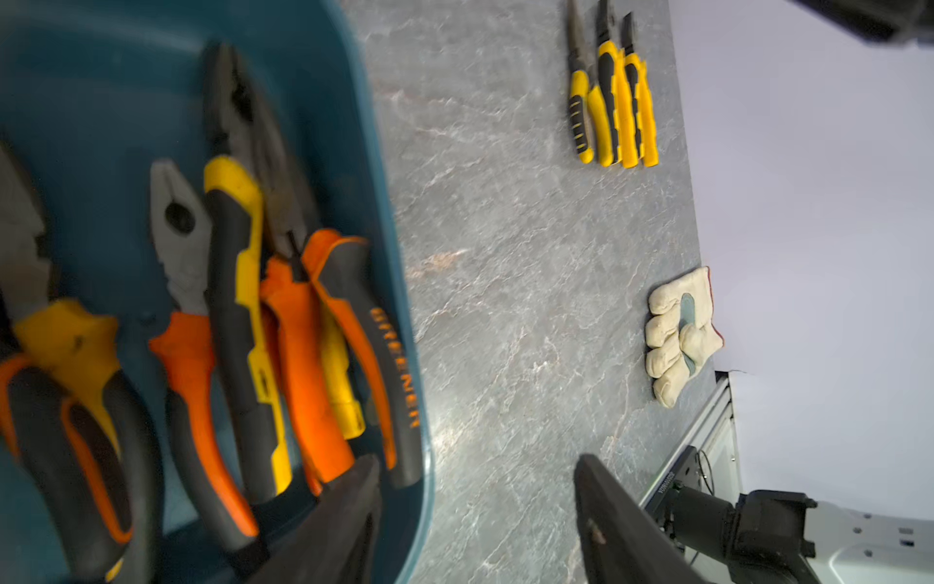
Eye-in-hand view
does the gripper's pointing line pass within 5 cm of the pliers @ [254, 175]
True or false?

false

How far to go forward till I'm level with the pliers @ [254, 175] (cm)?

It's 8 cm.

